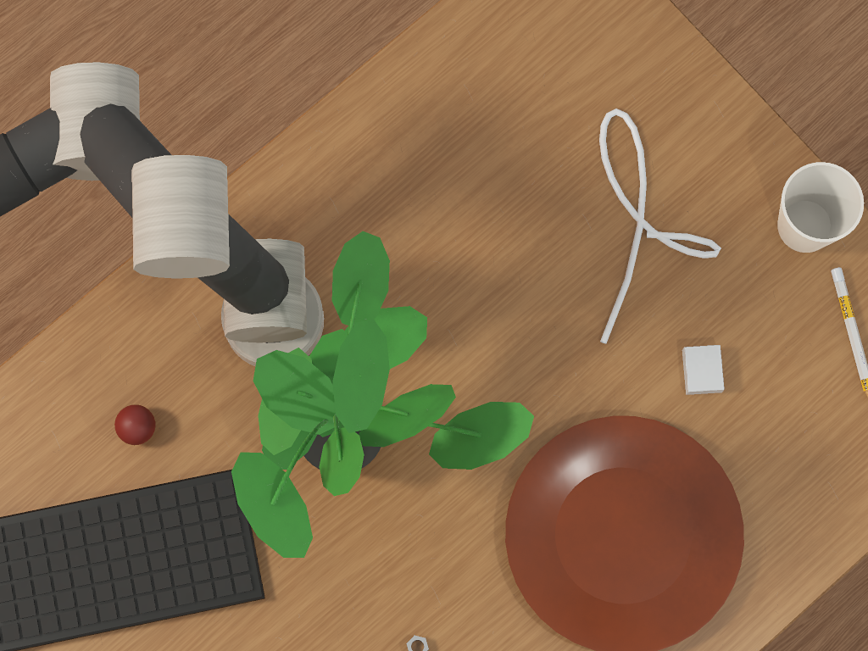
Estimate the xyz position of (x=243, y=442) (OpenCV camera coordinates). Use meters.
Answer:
(-0.188, 0.116, 2.108)

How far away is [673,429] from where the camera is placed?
2097 millimetres

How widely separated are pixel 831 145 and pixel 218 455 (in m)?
1.265

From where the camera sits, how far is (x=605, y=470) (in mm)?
2102

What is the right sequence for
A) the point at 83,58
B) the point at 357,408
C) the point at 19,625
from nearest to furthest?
the point at 357,408 → the point at 19,625 → the point at 83,58

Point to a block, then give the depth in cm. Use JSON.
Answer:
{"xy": [703, 370], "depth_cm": 210.8}

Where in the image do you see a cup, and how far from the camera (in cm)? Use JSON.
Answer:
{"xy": [819, 207], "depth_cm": 215.7}

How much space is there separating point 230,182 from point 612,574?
55.0 centimetres

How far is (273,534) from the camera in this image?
1742 millimetres

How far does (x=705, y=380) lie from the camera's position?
2106 mm

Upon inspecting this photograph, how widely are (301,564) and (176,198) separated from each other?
0.530 metres

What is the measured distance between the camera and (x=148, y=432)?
6.821 feet

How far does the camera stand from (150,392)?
83.34 inches

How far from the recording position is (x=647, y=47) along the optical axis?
2.194 metres

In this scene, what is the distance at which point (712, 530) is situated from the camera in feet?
6.839

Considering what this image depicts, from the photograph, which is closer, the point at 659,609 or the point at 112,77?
the point at 112,77

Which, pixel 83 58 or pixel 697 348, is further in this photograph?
pixel 83 58

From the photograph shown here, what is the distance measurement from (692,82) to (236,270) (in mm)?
609

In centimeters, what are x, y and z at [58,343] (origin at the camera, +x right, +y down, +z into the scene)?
(-37.4, 1.8, 212.6)
